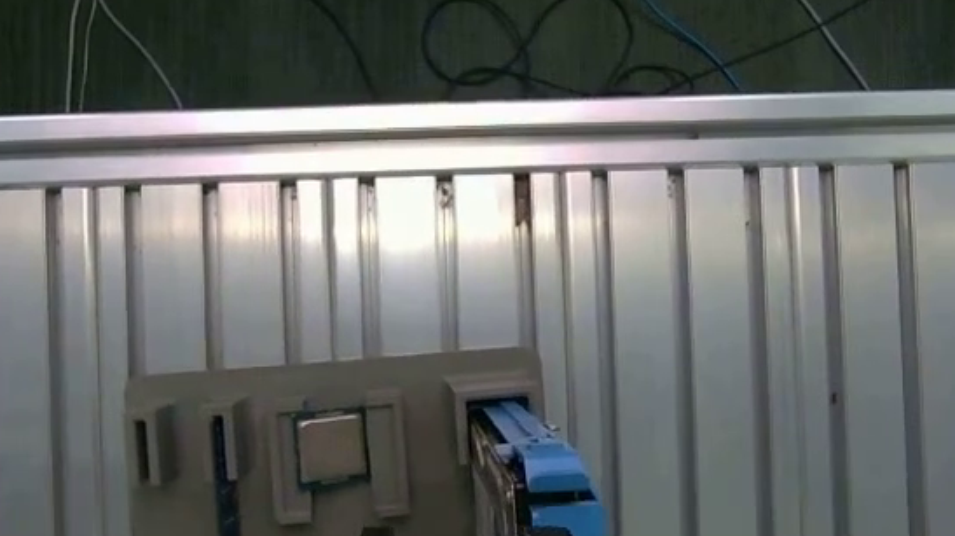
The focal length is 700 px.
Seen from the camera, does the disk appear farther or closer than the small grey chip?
closer

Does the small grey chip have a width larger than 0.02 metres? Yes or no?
yes

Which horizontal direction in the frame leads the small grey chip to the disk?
right

